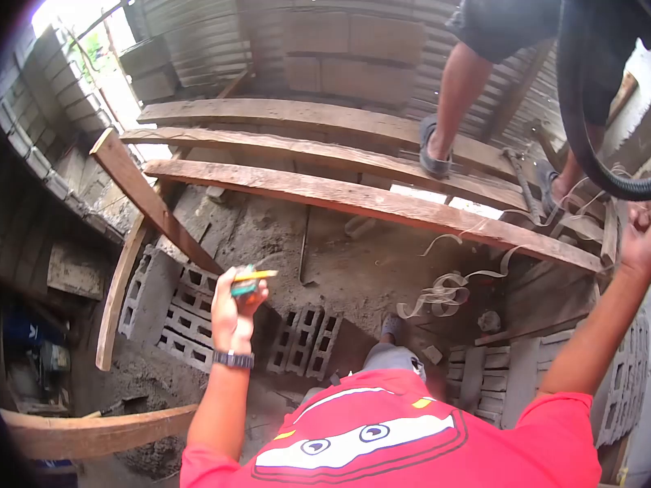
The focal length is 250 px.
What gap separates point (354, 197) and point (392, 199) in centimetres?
10.1

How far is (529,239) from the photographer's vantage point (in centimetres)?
55.6

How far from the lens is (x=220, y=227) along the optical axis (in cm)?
176.2

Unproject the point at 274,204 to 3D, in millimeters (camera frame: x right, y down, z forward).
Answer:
(-371, -287, 1772)

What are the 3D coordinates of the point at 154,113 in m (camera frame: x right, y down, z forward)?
(-0.888, -0.661, 0.925)

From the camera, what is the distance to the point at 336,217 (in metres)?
1.723

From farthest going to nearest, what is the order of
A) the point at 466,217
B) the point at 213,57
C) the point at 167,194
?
the point at 167,194 → the point at 213,57 → the point at 466,217

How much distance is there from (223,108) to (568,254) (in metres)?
1.412

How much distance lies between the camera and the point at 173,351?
0.875 metres

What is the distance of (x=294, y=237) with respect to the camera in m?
1.713

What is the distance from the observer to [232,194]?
70.64 inches

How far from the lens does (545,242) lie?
55.7 centimetres

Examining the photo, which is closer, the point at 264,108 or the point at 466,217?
the point at 466,217

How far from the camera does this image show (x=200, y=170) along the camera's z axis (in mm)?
728

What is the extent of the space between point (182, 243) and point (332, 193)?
2.236 feet

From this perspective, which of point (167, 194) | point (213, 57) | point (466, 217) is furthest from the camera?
point (167, 194)

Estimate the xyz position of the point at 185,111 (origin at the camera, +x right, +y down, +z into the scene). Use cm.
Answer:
(-64.3, -59.0, 88.1)

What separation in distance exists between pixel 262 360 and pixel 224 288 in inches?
43.93

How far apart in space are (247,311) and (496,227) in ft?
2.186

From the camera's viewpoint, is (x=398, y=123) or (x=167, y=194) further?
(x=167, y=194)

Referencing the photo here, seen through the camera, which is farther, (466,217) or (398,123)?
(398,123)

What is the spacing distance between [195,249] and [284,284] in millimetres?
699

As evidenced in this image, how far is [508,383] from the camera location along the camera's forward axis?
72.7cm
